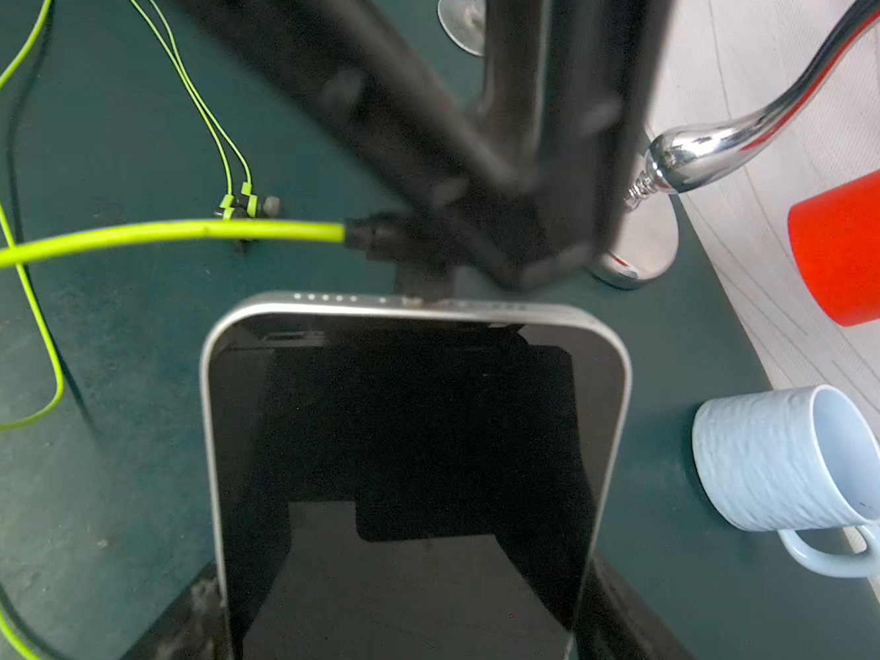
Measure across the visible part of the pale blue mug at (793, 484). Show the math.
Real span ≈ 13.5 cm
Endpoints: (781, 391), (804, 566)
Apparent span = √((804 − 781)² + (566 − 391)²) = 177 px
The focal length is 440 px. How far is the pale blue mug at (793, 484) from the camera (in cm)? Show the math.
Depth = focal length × real span / apparent span = 440 × 13.5 / 177 = 33.6 cm
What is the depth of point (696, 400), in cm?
42.1
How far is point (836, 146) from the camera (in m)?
0.43
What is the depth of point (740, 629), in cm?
35.2
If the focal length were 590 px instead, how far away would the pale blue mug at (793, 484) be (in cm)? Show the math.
Depth = focal length × real span / apparent span = 590 × 13.5 / 177 = 45.0 cm
